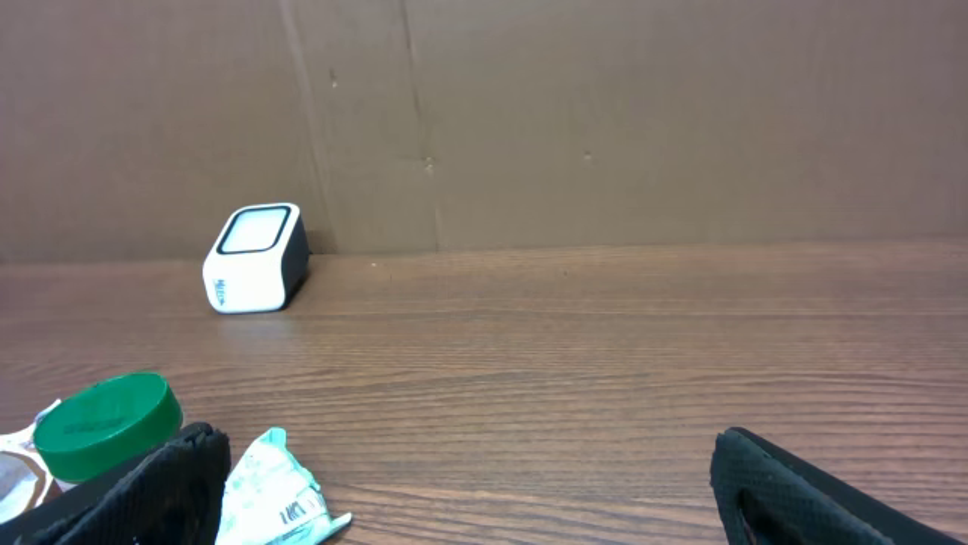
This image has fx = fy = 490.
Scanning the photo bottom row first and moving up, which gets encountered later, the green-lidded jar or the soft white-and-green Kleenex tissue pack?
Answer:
the green-lidded jar
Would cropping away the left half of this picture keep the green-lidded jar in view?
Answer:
no
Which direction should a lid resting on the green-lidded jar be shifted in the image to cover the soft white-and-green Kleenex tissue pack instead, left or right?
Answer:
right
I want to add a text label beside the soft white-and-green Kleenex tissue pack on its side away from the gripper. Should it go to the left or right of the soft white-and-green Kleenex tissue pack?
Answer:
left
